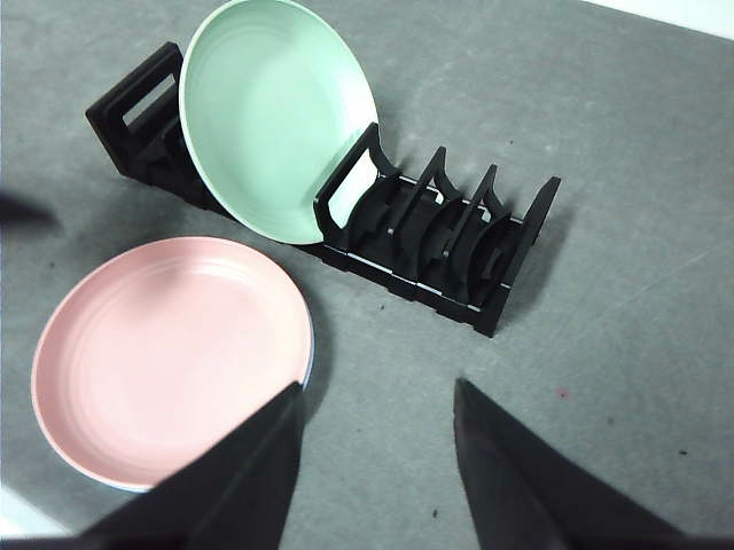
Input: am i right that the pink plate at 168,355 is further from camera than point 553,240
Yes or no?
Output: No
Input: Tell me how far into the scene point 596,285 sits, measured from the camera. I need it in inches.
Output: 17.8
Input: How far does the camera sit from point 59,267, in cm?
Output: 46.9
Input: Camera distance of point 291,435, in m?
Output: 0.107
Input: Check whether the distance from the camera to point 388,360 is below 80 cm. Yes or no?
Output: Yes
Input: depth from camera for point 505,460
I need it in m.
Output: 0.083
